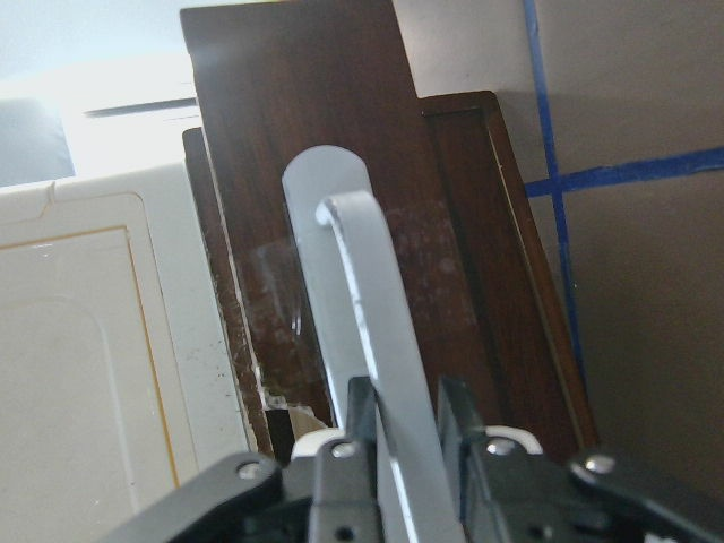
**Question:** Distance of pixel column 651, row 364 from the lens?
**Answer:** approx. 28.0 cm

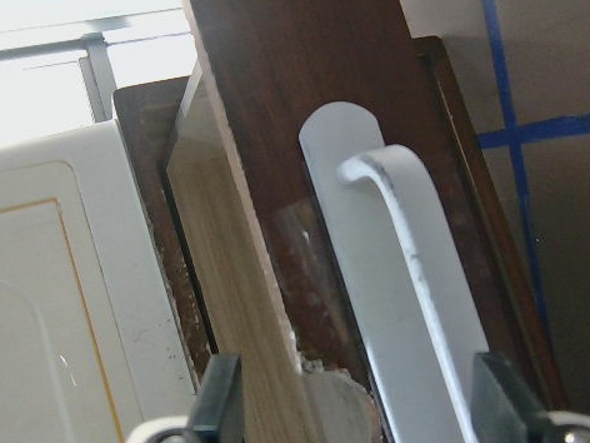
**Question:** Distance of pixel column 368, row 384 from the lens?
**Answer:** approx. 18.4 cm

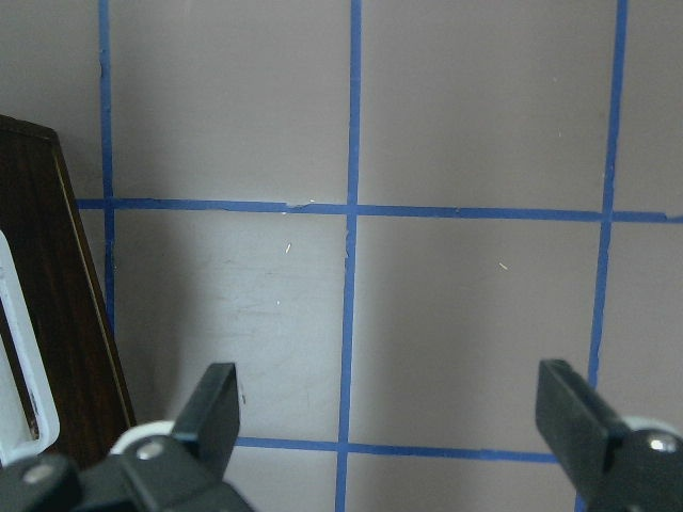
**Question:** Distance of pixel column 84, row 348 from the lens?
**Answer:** approx. 44.5 cm

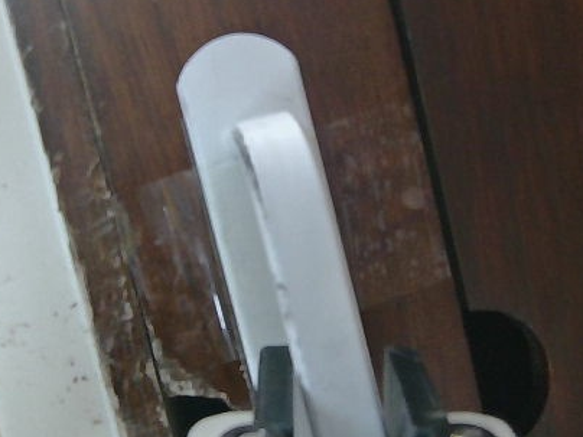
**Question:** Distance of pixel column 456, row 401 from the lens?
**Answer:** approx. 17.7 cm

